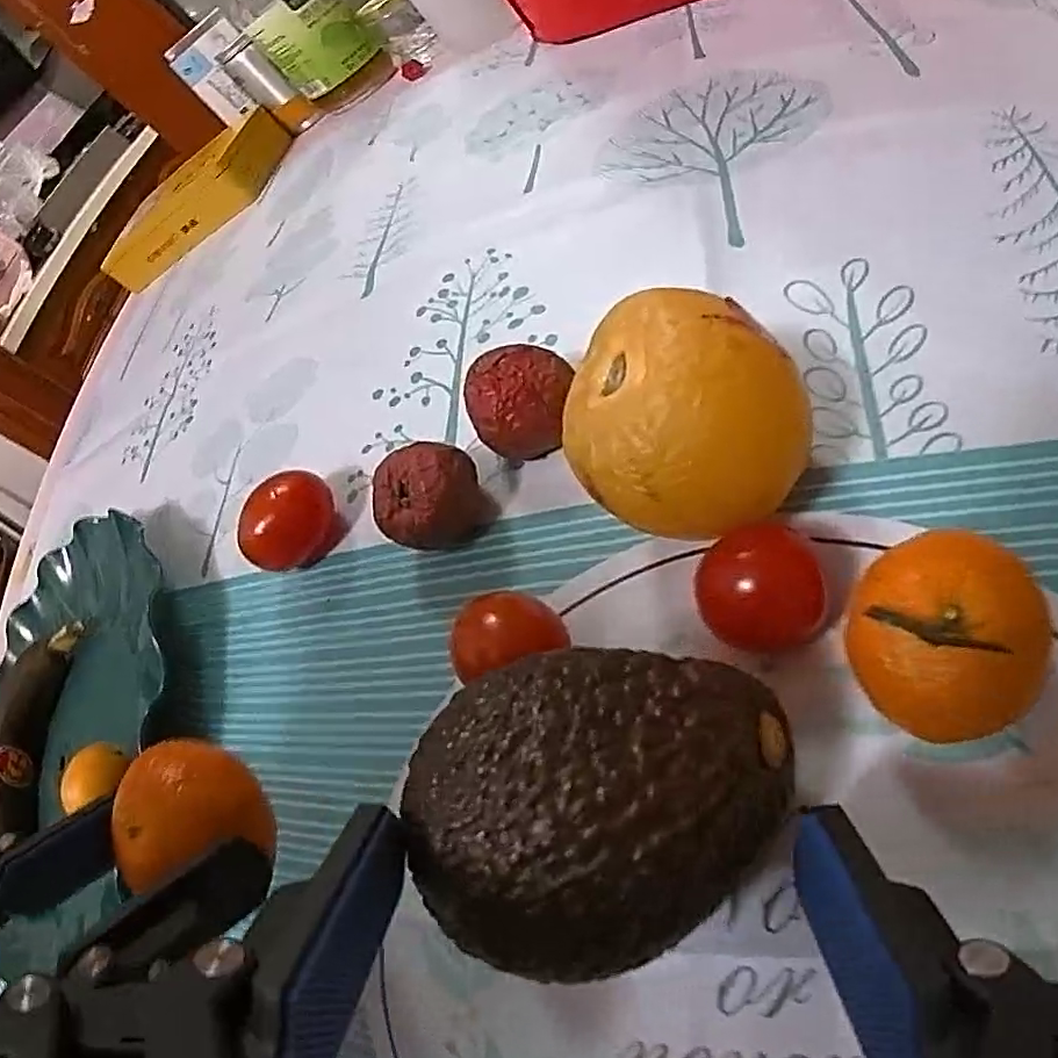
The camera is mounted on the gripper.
Comparing the pebbly dark avocado and the tomato at 760,591, the physically smaller object is the tomato.
To reach the tomato at 760,591, the small orange at 947,618 would have to move horizontally in the image, toward the left.
For the small orange at 947,618 versus the pebbly dark avocado in the camera frame, the vertical direction is up.
With the pebbly dark avocado as the reference, the tomato at 760,591 lies to the right in the picture.
